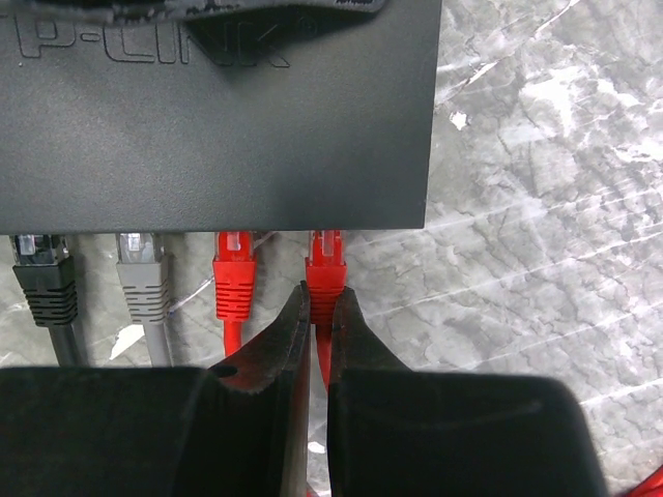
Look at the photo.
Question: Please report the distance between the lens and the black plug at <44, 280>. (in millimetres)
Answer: 123 mm

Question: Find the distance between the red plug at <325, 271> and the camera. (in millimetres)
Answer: 134 mm

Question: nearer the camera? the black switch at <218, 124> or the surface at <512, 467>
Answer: the surface at <512, 467>

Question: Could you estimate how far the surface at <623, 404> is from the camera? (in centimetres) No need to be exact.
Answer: 19 cm

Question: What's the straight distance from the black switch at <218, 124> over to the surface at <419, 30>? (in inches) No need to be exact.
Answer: 2 in

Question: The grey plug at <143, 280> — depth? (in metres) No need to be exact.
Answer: 0.13 m

